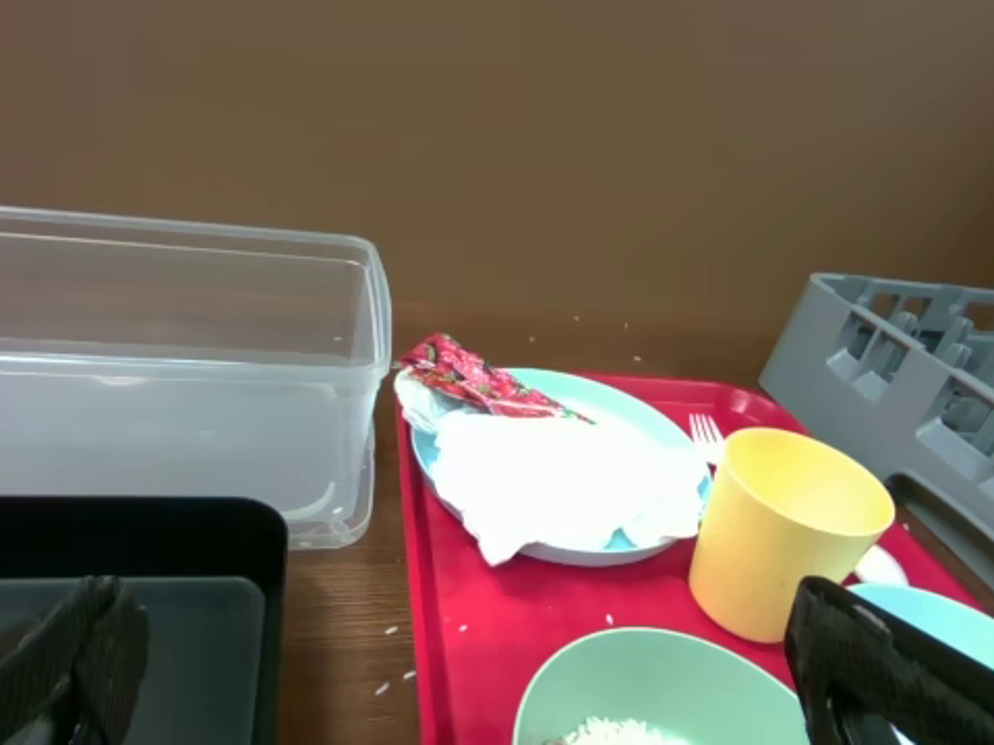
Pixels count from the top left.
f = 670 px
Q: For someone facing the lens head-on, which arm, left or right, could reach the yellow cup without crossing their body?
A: Left
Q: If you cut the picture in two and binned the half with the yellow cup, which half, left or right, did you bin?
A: Right
